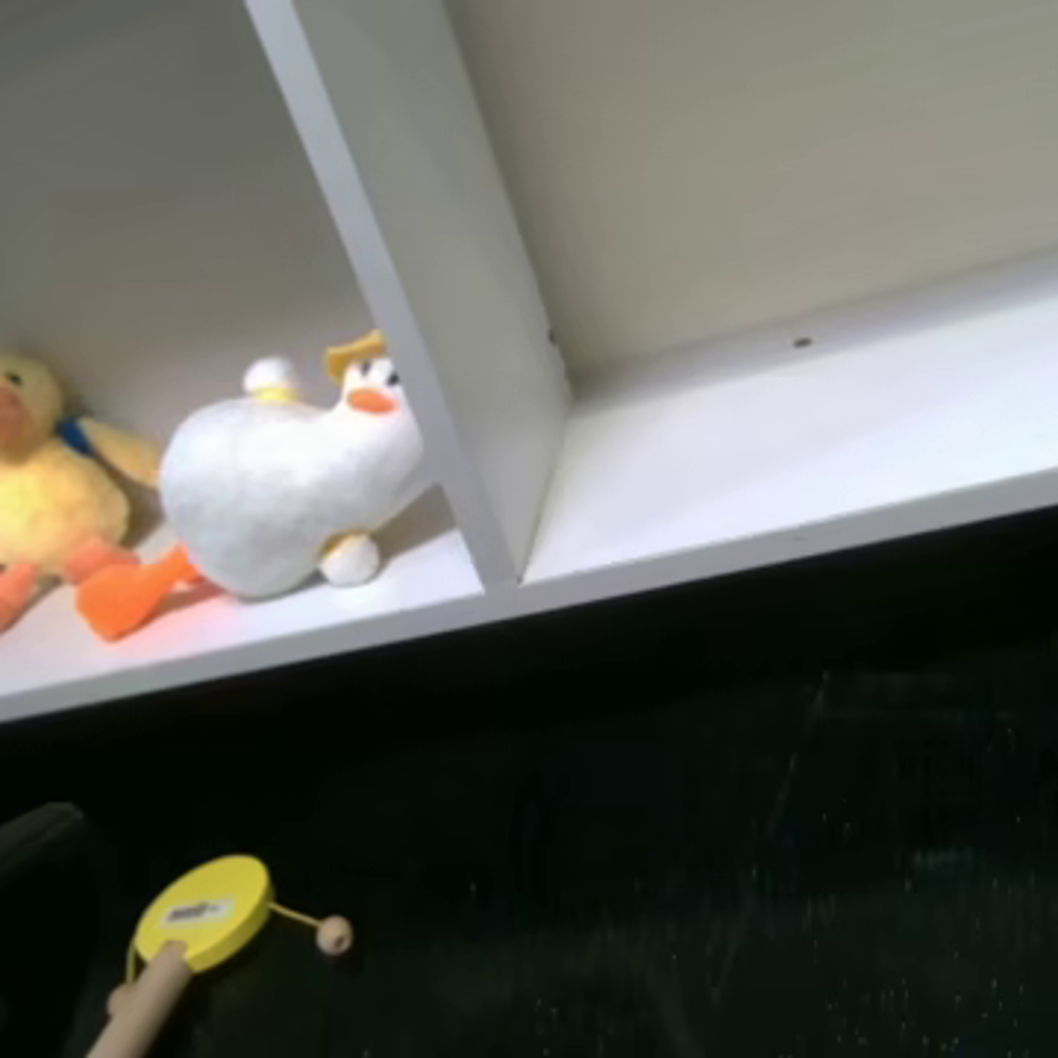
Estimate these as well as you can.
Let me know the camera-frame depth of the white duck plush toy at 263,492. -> 343 millimetres
